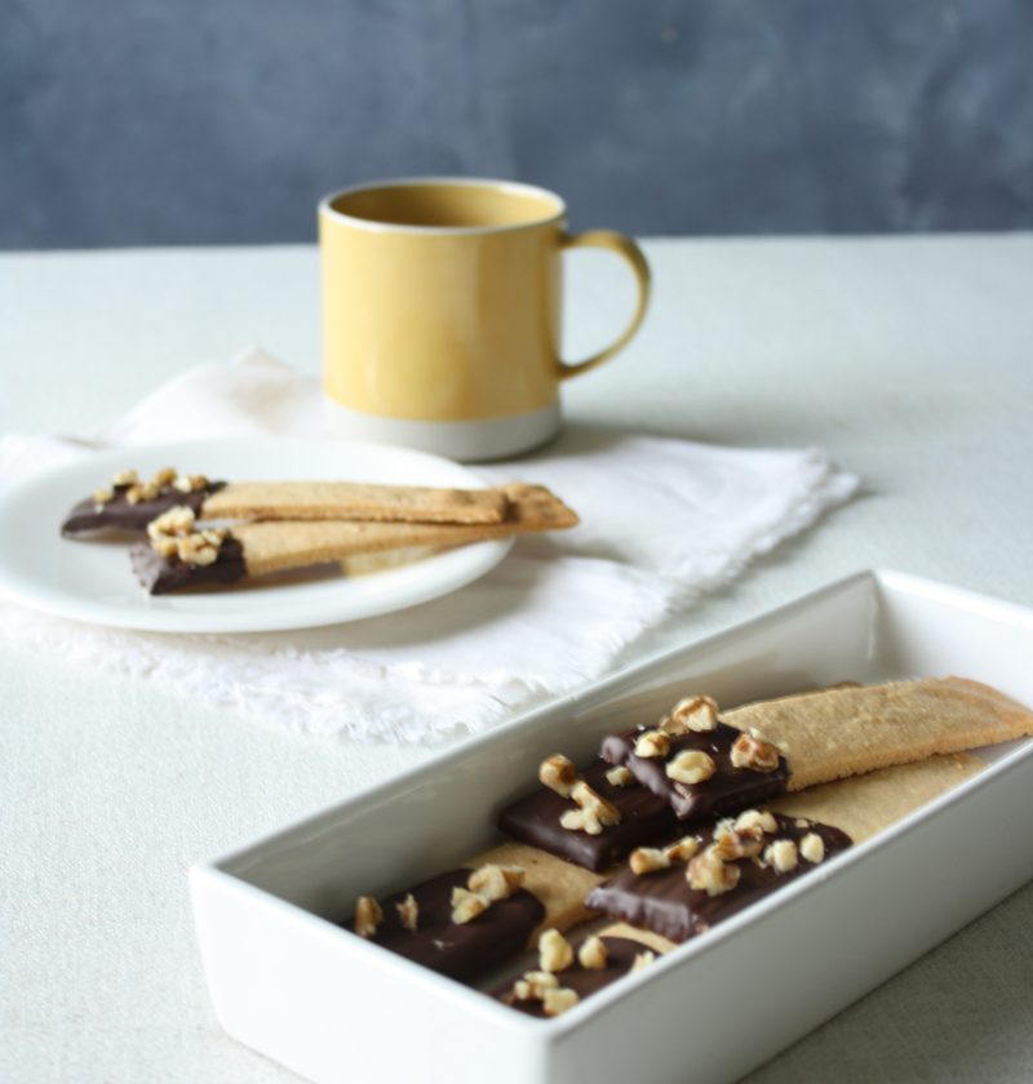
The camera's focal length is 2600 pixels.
How far does the camera sit from the white base of mug at (x=448, y=431) in cm? -> 89.5 cm.
How distant is the yellow ceramic mug at (x=451, y=314) from the white base of mug at (x=448, y=431) in cm? -> 4.1 cm.
What's the distance from my viewpoint to the mug handle at (x=641, y=279) in cm? -> 93.2 cm.
